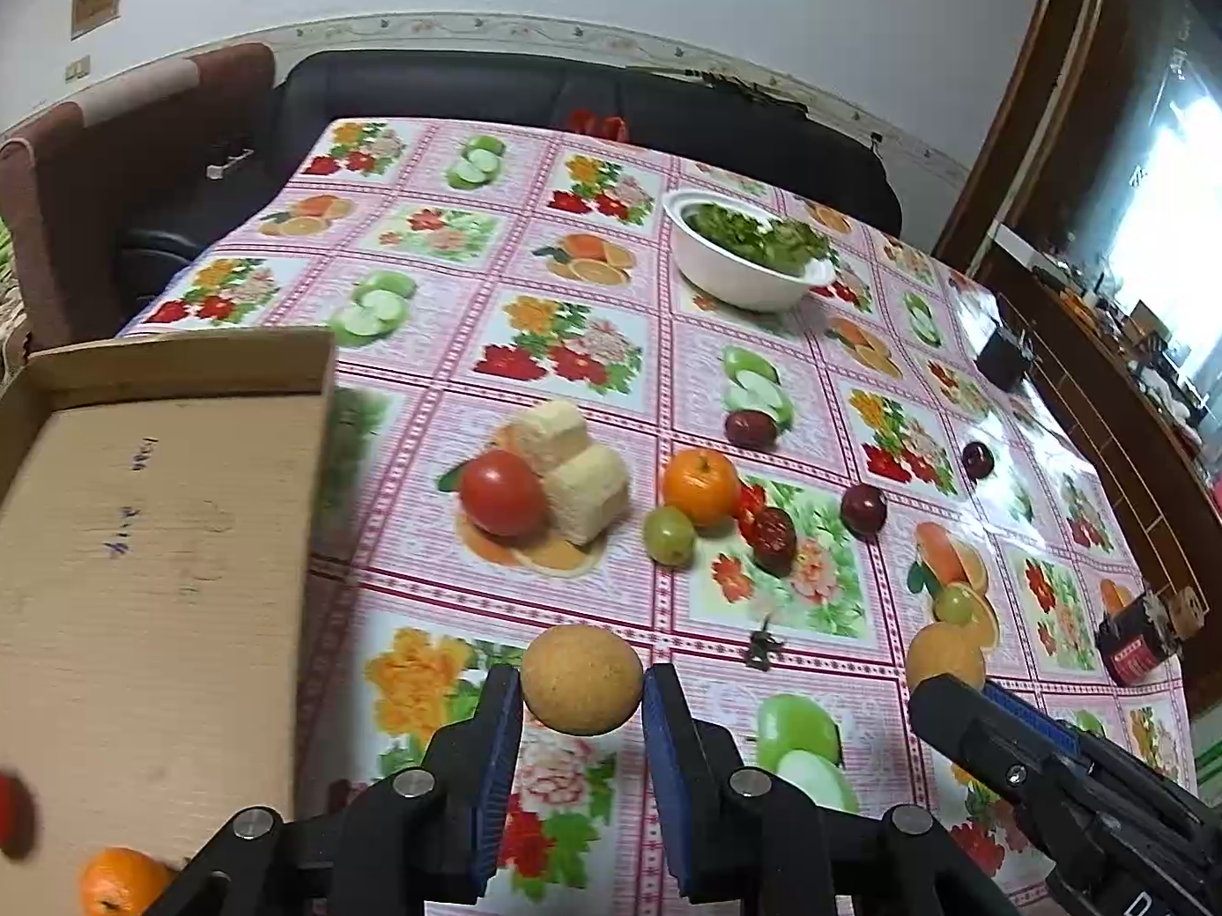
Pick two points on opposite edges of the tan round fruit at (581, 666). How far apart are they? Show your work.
Actual size: about 2.6 cm
Endpoints: (581, 624), (581, 736)
Apparent size = 736 - 624 = 112 px
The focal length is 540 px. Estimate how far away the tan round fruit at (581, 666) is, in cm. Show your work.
Depth = focal length * actual size / apparent size = 540 * 2.6 / 112 = 12.5 cm
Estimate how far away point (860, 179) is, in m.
1.16
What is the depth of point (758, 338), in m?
0.36
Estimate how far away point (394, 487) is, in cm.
22.9
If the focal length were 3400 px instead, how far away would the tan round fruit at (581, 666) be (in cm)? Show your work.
Depth = focal length * actual size / apparent size = 3400 * 2.6 / 112 = 78.9 cm
